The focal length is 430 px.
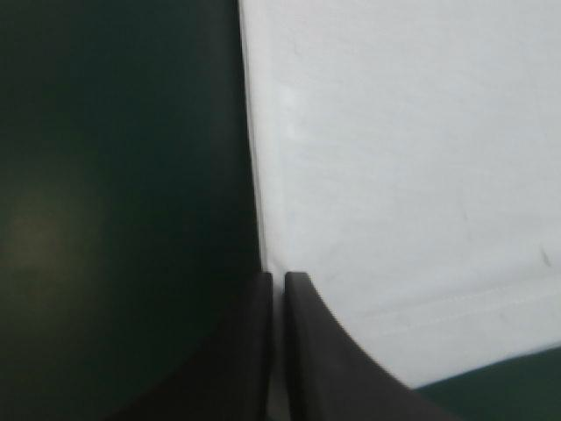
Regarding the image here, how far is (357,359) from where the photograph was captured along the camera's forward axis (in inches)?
2.98

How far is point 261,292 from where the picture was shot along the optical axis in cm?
10.2

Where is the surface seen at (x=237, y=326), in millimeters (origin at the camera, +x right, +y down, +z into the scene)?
(-8, 28, 87)

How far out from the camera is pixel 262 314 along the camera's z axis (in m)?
0.092

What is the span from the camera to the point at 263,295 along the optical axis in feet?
0.330

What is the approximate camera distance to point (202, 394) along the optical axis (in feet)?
0.211

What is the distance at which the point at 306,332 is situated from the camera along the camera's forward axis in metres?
0.084

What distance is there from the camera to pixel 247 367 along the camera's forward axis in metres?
0.073

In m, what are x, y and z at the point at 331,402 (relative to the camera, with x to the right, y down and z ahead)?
(0.008, 0.030, 0.062)

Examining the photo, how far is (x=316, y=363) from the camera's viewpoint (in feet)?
0.243

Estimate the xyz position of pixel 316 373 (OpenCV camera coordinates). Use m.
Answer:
(0.006, 0.030, 0.071)

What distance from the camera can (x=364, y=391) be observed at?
0.215 ft
